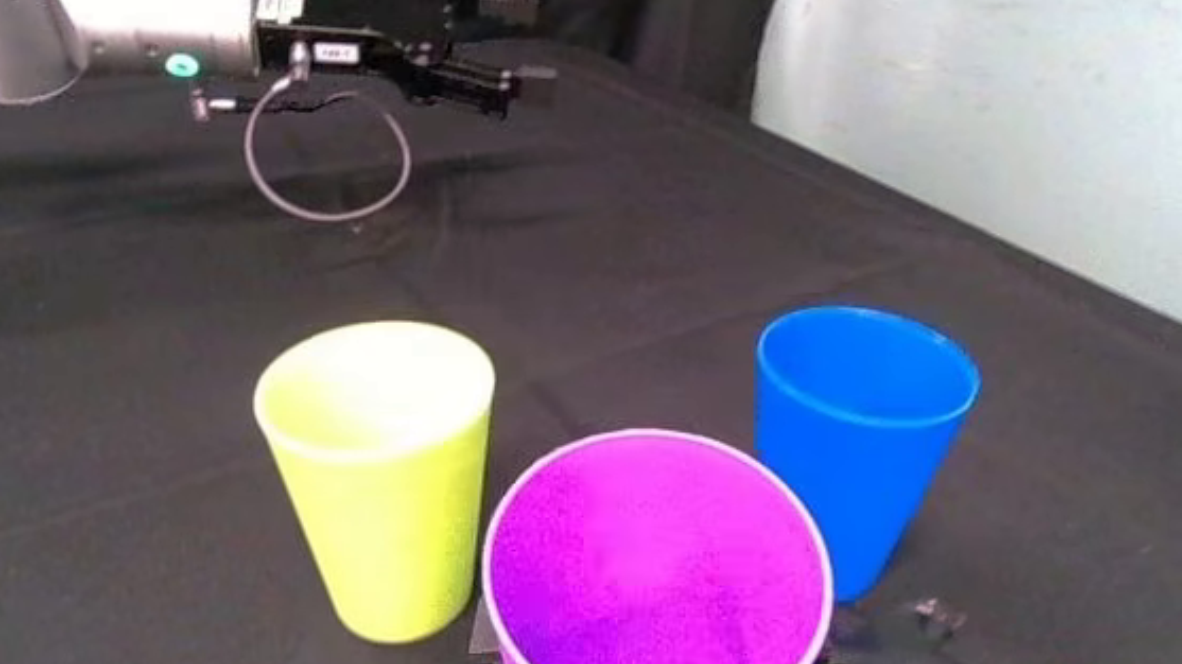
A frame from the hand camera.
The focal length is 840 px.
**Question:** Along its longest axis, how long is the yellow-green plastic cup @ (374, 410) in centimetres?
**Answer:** Roughly 9.3 cm.

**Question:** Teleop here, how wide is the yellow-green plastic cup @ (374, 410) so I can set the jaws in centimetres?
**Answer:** Roughly 5.3 cm.

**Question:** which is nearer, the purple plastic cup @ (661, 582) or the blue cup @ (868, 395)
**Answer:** The purple plastic cup.

